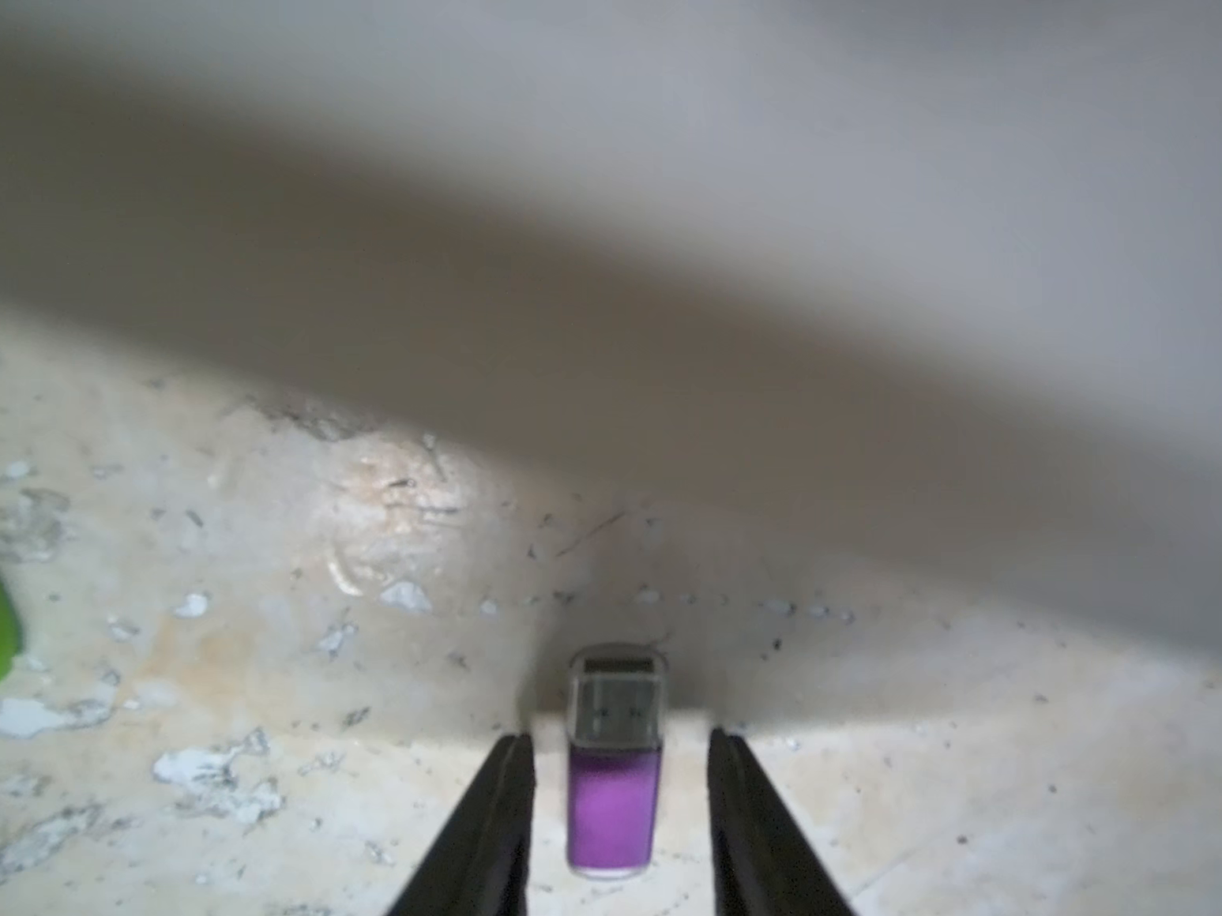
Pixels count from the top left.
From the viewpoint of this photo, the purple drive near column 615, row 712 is 9.0 cm away.
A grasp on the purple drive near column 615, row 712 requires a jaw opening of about 1.6 cm.
